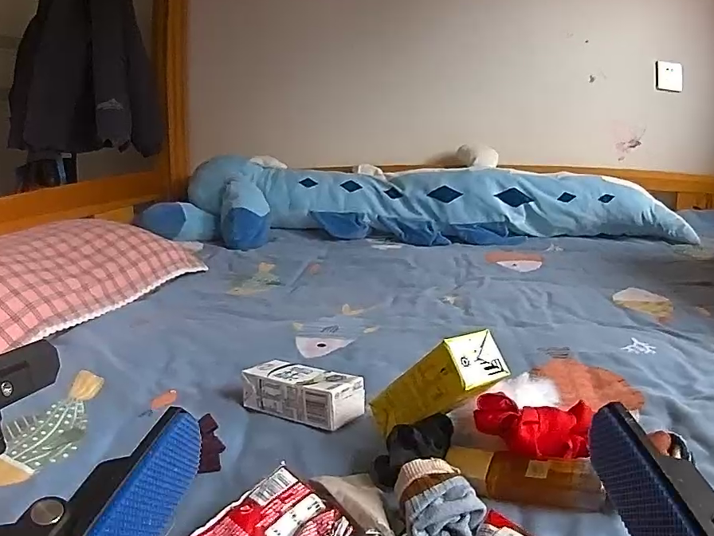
For the yellow box located at x=462, y=364, the width is 1.6 inches.
